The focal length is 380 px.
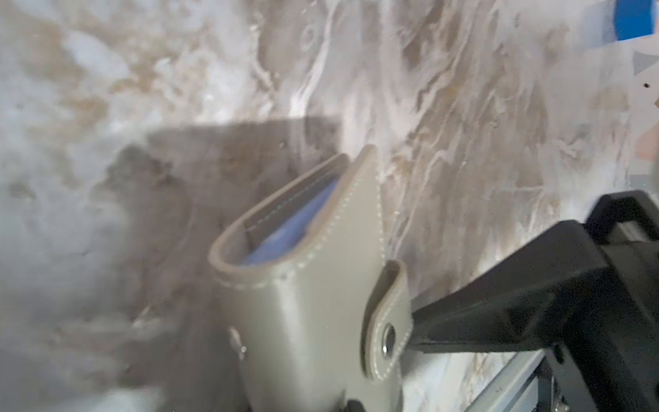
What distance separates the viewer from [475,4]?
0.664 ft

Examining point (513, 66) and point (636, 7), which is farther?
point (636, 7)

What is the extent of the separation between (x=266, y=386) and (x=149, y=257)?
0.04 m

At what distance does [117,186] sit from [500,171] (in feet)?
0.70

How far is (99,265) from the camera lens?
0.270 feet

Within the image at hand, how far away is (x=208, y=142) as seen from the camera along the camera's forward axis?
100mm

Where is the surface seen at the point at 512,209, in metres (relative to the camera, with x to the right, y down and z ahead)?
(0.114, 0.003, 0.251)

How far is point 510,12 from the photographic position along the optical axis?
0.765 ft

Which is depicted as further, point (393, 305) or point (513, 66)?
point (513, 66)

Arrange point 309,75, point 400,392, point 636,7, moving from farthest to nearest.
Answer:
1. point 636,7
2. point 400,392
3. point 309,75

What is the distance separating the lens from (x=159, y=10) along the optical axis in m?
0.09

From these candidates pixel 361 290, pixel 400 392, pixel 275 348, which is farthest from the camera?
pixel 400 392

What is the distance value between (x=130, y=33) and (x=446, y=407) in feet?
0.69

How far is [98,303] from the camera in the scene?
0.270ft

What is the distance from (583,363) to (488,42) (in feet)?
0.50

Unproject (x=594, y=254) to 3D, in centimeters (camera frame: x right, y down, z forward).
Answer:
(8.9, 1.6, 13.6)

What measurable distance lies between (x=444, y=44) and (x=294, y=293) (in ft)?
0.50

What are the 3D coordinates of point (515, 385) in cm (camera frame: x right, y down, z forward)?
(12.5, 11.5, 26.9)

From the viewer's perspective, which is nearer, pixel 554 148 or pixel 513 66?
pixel 513 66

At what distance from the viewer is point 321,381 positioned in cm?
7.9

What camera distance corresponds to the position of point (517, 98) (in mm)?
249

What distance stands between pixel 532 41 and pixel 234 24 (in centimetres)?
22.7

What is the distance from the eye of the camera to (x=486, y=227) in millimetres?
225
